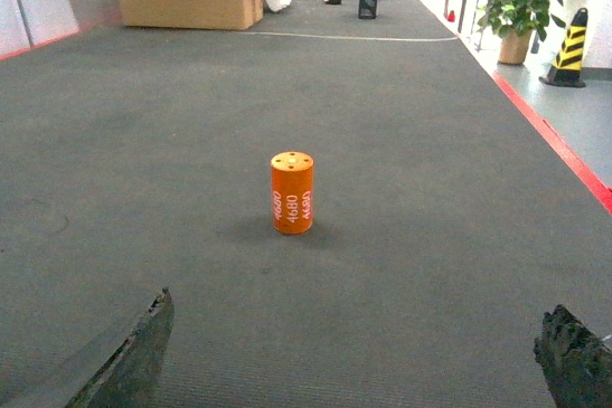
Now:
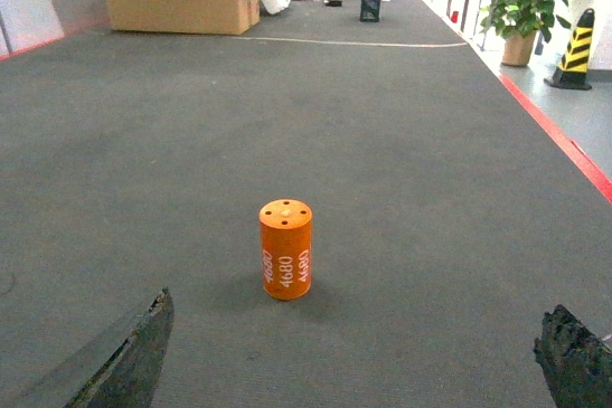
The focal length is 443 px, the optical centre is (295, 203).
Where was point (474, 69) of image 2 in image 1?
[465, 61]
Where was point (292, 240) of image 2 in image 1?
[297, 182]
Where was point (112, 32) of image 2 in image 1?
[124, 28]
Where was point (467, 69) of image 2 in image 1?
[456, 61]
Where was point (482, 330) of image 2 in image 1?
[451, 254]
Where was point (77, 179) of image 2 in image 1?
[109, 148]
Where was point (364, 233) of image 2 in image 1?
[357, 188]
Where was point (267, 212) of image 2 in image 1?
[277, 160]
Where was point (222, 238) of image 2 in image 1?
[237, 191]
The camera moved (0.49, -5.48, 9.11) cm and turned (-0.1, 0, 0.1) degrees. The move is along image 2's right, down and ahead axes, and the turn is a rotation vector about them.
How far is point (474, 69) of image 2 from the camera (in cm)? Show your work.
Match in image 1: (465, 61)
Lens distortion: small
With the camera's turn undone = (465, 61) rotated by (0.1, 0, -0.1) degrees = (465, 60)
Shift in x = 465 − 474 = -9 px, too small to triangulate
Depth by eye ≈ 111.5 cm
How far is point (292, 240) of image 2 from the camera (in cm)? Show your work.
Match in image 1: (297, 182)
Lens distortion: small
With the camera's turn undone = (297, 182) rotated by (0.1, 0, -0.1) degrees = (297, 181)
Shift in y = 181 − 240 = -59 px
Pixels from centre = 181 − 203 = -22 px
Depth = (focal length × move down − pixels from centre × move ahead) ÷ shift = (443 × (-5.48) − (-22) × 9.11) ÷ (-59) = (-2427.64 − (-200.42)) ÷ (-59) = -2227.22 ÷ (-59) = 37.7 cm
